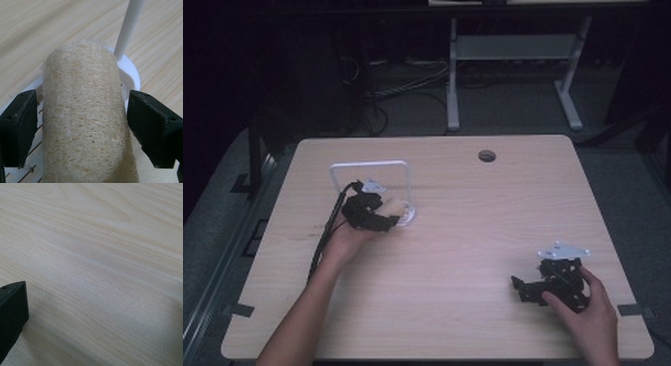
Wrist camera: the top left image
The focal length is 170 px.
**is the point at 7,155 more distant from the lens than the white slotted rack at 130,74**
No.

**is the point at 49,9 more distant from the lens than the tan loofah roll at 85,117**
Yes.

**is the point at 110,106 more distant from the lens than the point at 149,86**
No.

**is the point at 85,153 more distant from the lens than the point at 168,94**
No.

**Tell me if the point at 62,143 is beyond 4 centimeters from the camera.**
Yes.

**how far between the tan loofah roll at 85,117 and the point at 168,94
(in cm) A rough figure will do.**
10

